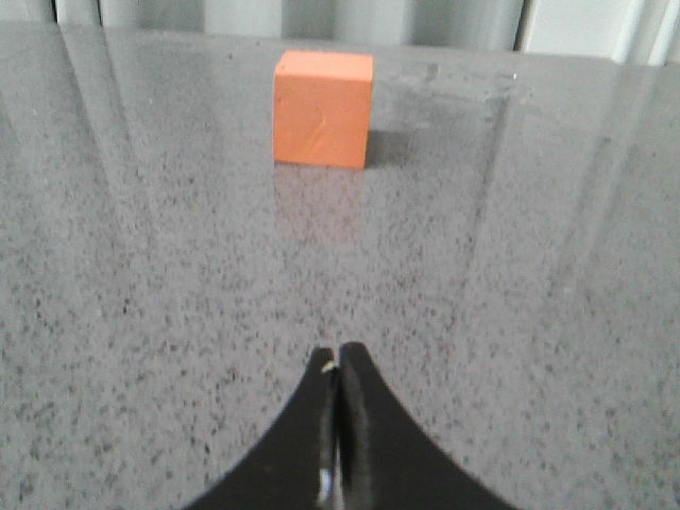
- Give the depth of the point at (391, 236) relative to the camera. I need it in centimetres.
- 28.3 cm
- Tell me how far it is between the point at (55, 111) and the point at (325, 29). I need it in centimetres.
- 37.3 cm
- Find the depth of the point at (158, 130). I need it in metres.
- 0.393 m
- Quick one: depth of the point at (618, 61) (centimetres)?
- 65.4 cm
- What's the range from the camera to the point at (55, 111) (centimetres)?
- 41.2 cm
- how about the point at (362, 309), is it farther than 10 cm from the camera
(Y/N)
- Y
